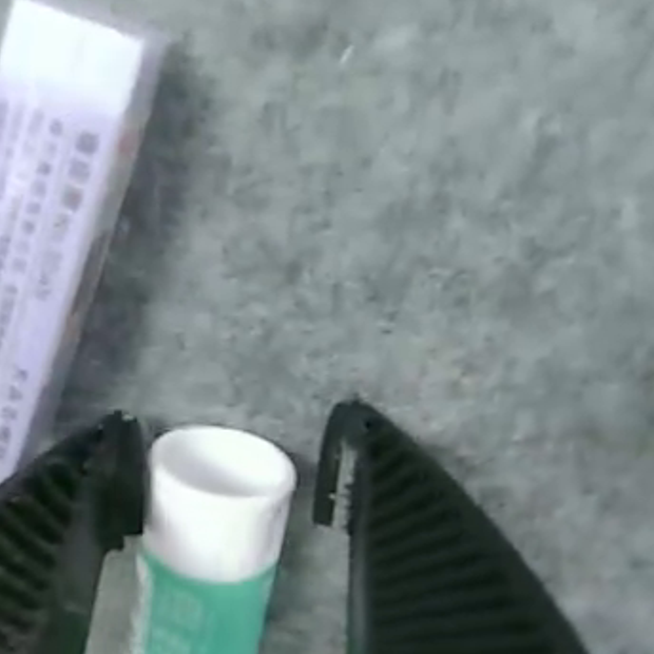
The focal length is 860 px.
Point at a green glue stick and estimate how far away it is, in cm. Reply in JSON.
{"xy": [185, 645], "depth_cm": 11.4}
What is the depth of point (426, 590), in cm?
9.3
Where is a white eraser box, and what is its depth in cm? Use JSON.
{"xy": [33, 232], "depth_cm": 9.4}
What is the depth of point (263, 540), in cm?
10.9
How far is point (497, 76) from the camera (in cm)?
9.9
